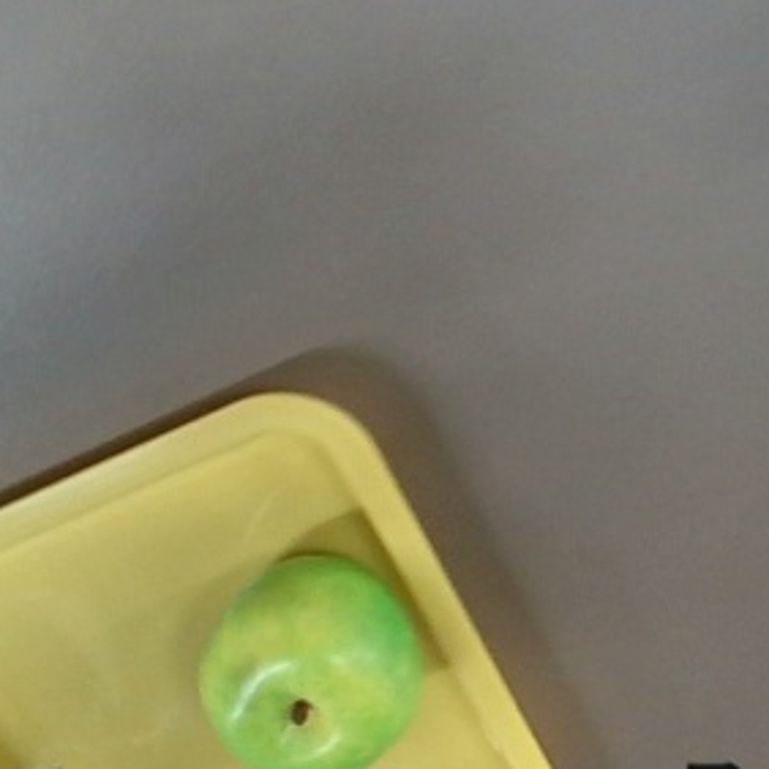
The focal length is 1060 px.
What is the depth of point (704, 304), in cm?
38.6
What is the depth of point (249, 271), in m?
0.382
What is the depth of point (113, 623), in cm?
44.2
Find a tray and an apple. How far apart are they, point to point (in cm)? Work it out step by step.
Tray: pixel (31, 639), depth ≈ 44.6 cm
Apple: pixel (309, 674), depth ≈ 37.0 cm
Difference across the image ≈ 12.8 cm
Depth difference = 44.6 - 37.0 = 7.6 cm
Total distance = √(difference across the image² + depth difference²) = √(12.8² + 7.6²) = 14.9 cm
